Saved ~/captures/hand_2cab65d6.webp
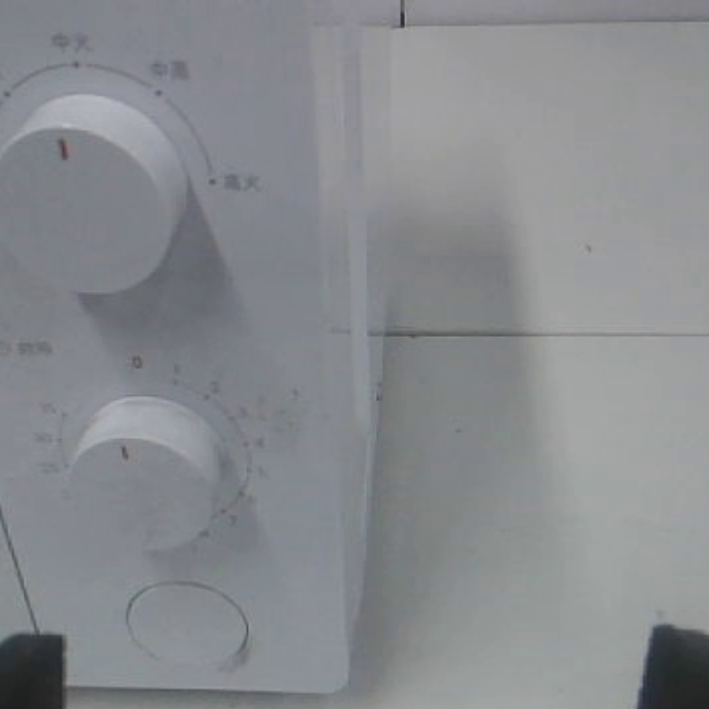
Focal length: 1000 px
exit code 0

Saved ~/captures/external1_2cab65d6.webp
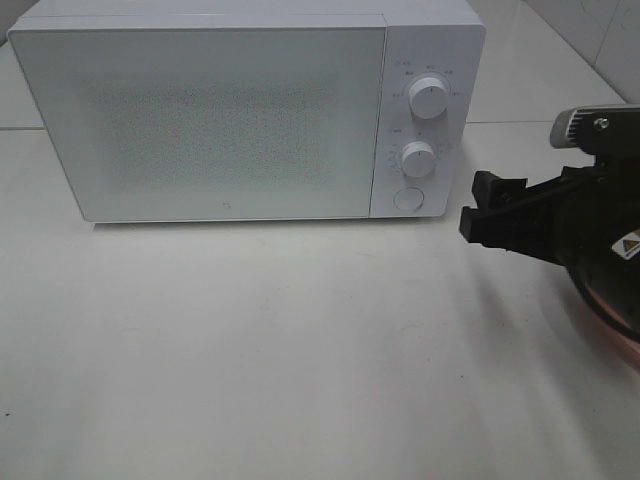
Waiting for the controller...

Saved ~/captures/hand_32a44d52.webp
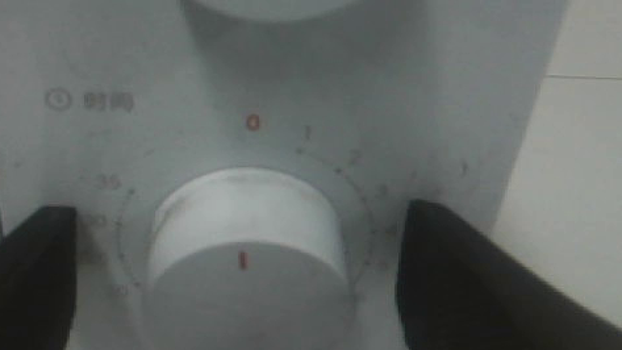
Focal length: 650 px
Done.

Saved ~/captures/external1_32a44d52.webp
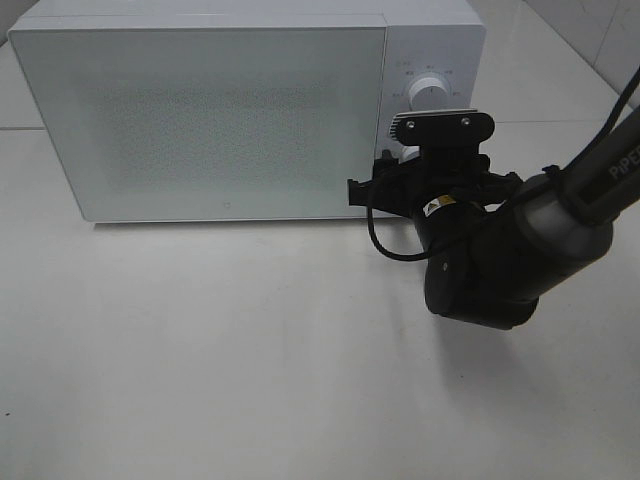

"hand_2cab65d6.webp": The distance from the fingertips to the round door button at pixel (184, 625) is 179 mm.
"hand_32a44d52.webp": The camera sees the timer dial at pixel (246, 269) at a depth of 105 mm.
